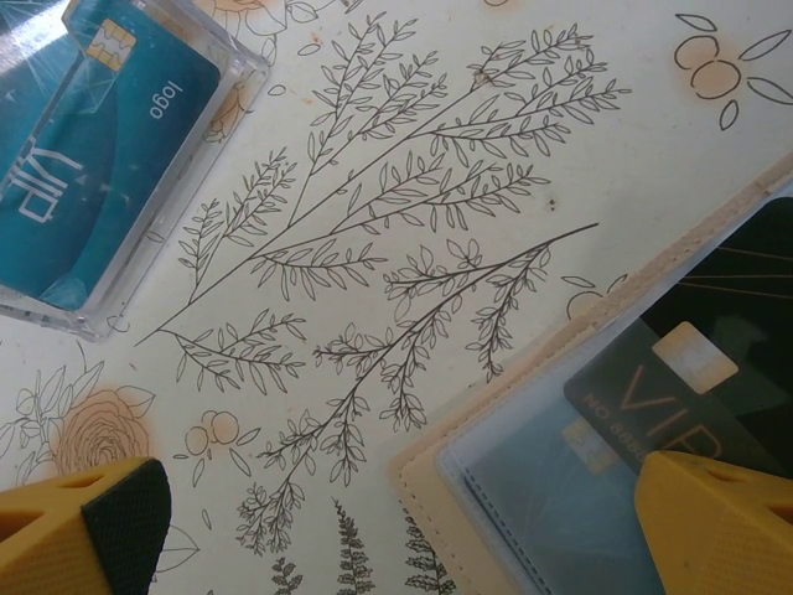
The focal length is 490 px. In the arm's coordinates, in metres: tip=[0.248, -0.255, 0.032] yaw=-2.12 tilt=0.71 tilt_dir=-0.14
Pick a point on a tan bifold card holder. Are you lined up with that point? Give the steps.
Tan bifold card holder: at (518, 486)
Spot straight below the gripper: (435, 462)
Offset right in the image ≈ 0.018 m
Offset up in the image ≈ -0.005 m
Image right, in the arm's axes = (cos(yaw), sin(yaw)) = (cos(-2.12), sin(-2.12)) = (-0.522, -0.853)
Image up, in the arm's axes = (-sin(yaw), cos(yaw)) = (0.853, -0.522)
Move = offset right × image right + offset up × image up = 0.018 × (-0.522, -0.853) + (-0.005) × (0.853, -0.522) = (-0.014, -0.013) m
Target = tip + move = (0.248, -0.255) + (-0.014, -0.013) = (0.234, -0.268) m
Length of the move = √((-0.014)² + (-0.013)²) = 0.019 m
Lined up (within 0.02 m)? 0.019 < 0.02, so yes
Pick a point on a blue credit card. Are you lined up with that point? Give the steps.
Blue credit card: at (133, 89)
Spot straight below the gripper: (435, 462)
Offset right in the image ≈ -0.078 m
Offset up in the image ≈ 0.101 m
Image right, in the arm's axes = (cos(yaw), sin(yaw)) = (cos(-2.12), sin(-2.12)) = (-0.522, -0.853)
Image up, in the arm's axes = (-sin(yaw), cos(yaw)) = (0.853, -0.522)
Move = offset right × image right + offset up × image up = -0.078 × (-0.522, -0.853) + 0.101 × (0.853, -0.522) = (0.127, 0.014) m
Target = tip + move = (0.248, -0.255) + (0.127, 0.014) = (0.375, -0.241) m
Length of the move = √(0.127² + 0.014²) = 0.128 m
Lined up (within 0.02 m)? 0.128 ≥ 0.02, so no
